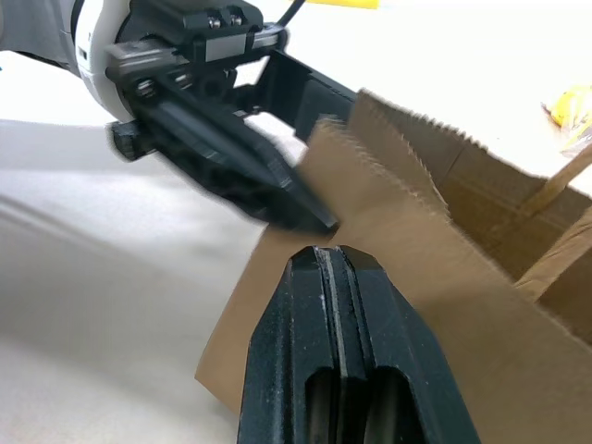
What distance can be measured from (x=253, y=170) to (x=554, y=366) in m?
0.089

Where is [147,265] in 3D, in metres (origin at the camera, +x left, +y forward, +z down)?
(0.081, 0.206, 0.025)

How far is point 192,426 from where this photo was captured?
15.5 centimetres

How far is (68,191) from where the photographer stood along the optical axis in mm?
235

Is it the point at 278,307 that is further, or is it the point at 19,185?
the point at 19,185

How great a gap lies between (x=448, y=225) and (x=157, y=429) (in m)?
0.143

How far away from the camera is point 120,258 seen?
206 mm

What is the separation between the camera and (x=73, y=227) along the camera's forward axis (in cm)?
21.7

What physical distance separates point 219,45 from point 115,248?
0.133m

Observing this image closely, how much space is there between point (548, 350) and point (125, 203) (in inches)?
9.02

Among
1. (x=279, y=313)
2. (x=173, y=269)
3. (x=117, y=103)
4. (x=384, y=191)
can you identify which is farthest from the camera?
(x=173, y=269)

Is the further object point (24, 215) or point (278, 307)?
point (24, 215)

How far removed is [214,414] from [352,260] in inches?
4.75

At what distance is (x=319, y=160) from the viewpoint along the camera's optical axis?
0.353ft

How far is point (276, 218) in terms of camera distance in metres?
0.114

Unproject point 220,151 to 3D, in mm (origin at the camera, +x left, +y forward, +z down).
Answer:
(21, 111, -21)

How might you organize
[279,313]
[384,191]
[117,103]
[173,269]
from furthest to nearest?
[173,269] > [117,103] > [384,191] > [279,313]

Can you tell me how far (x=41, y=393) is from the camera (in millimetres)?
155

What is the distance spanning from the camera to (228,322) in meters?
0.133

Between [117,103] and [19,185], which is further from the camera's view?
[19,185]

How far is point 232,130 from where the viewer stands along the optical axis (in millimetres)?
113

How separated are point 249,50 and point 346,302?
124 millimetres

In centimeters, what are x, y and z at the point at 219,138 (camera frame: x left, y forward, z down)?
(2.2, 11.4, -2.6)
